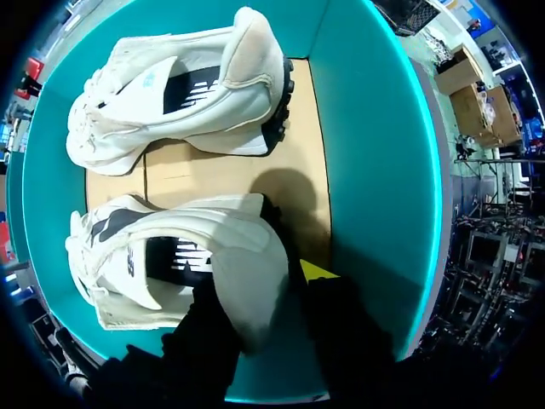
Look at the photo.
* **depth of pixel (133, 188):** 17.1 cm
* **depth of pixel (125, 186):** 17.0 cm
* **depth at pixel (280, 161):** 18.4 cm
